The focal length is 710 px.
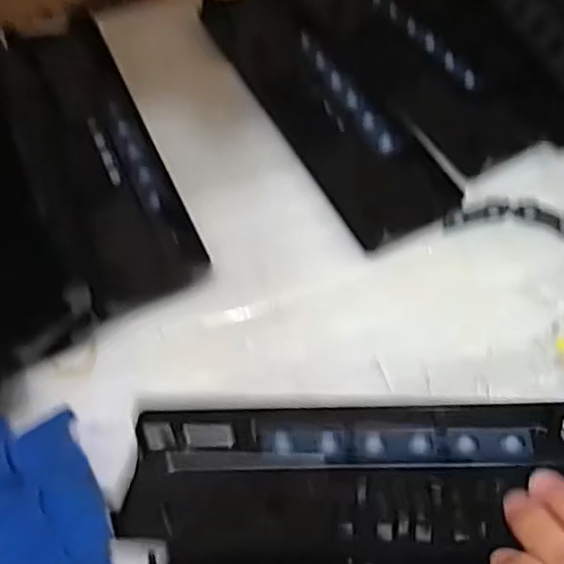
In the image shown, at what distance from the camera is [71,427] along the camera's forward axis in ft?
1.214

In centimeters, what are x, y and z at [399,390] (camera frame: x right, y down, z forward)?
(6.2, 5.7, 37.0)

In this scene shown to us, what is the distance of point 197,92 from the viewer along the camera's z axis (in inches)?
19.00

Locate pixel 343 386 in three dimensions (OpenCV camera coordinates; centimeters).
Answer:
(3.3, 5.5, 37.3)

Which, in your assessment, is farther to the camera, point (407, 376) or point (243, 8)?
point (243, 8)

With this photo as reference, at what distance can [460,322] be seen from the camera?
0.391 metres

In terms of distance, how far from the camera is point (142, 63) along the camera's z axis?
0.489 metres

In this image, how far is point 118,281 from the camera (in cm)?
41.1

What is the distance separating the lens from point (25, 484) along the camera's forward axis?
35.0 centimetres

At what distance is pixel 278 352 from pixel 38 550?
14.8 cm

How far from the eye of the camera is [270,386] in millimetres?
372

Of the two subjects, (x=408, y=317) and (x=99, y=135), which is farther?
(x=99, y=135)

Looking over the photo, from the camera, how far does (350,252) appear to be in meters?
0.415

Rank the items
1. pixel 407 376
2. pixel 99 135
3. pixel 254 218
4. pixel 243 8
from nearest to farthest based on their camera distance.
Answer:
pixel 407 376 → pixel 254 218 → pixel 99 135 → pixel 243 8

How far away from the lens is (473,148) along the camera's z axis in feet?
1.455

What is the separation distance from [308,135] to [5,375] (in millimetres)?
232

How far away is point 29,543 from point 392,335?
0.206 m

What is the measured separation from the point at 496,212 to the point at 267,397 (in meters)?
0.176

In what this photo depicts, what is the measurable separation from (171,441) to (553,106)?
31.1 centimetres

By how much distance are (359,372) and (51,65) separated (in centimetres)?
32.1

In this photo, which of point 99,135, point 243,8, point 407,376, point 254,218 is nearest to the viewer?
point 407,376

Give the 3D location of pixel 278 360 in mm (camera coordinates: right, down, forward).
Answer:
(-1, 42, 383)
